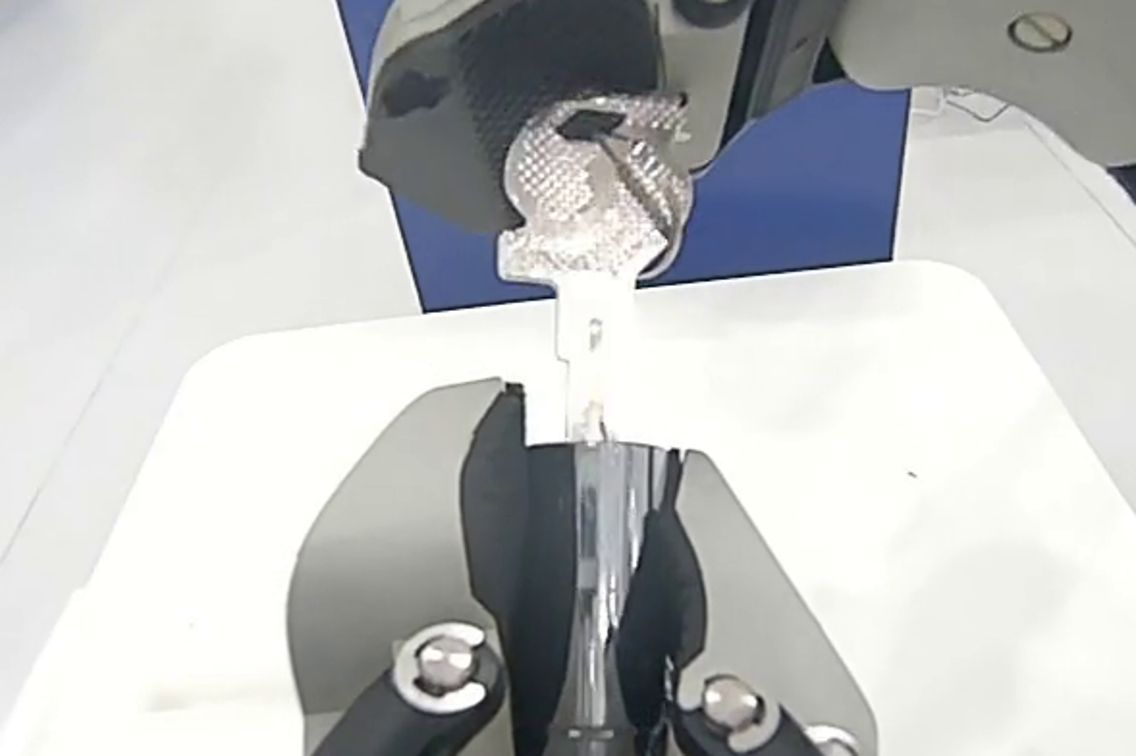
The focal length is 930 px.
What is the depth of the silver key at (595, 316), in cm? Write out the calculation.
Actual span ≈ 4.4 cm
Edges: (595, 95), (595, 442)
Span in the image = 442 - 95 = 347 px
Depth = focal length · actual span / span in the image = 930 · 4.4 / 347 = 11.8 cm
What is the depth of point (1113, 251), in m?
1.772
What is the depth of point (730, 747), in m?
0.082
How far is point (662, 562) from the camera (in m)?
0.108
